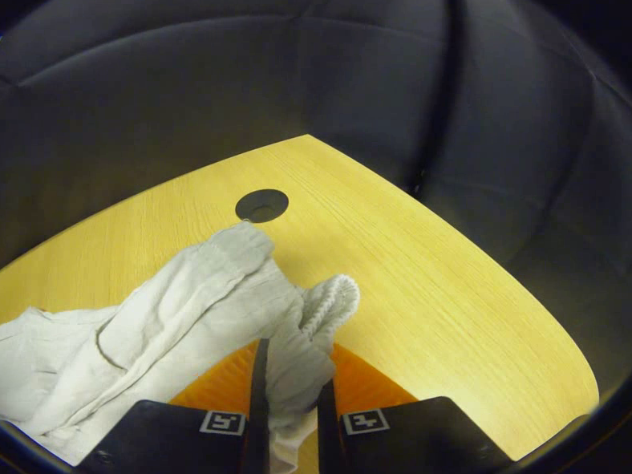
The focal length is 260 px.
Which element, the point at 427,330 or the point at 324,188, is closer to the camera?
the point at 427,330

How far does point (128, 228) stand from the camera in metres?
0.24

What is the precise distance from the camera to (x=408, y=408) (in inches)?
2.68

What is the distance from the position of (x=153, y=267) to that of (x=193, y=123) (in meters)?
0.21

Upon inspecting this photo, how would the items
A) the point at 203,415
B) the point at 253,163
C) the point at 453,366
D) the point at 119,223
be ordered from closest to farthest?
1. the point at 203,415
2. the point at 453,366
3. the point at 119,223
4. the point at 253,163

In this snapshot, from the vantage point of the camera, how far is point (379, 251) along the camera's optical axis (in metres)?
0.22

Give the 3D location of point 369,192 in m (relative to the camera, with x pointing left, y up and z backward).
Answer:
(-0.063, 0.059, -0.291)

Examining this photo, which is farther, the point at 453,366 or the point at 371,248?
the point at 371,248

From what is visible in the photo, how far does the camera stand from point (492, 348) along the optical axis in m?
0.14

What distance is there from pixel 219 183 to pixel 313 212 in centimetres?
14.1

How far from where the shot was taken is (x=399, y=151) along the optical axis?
416mm

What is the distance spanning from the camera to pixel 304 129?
39.4 centimetres

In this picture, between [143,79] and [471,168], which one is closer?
[143,79]

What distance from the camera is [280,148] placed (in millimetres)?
373

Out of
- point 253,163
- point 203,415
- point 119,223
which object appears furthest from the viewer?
point 253,163

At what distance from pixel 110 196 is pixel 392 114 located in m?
0.46

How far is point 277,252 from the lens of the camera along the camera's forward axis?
220 millimetres

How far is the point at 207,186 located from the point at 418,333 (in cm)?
30.1

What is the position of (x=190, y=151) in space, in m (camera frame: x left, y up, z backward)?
(0.170, 0.135, -0.304)

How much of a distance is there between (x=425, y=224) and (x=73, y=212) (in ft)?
1.47

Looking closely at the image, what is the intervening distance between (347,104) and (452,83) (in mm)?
182

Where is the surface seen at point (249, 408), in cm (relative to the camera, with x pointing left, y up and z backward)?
(2.3, -7.3, -7.4)

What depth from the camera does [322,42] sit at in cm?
26.3
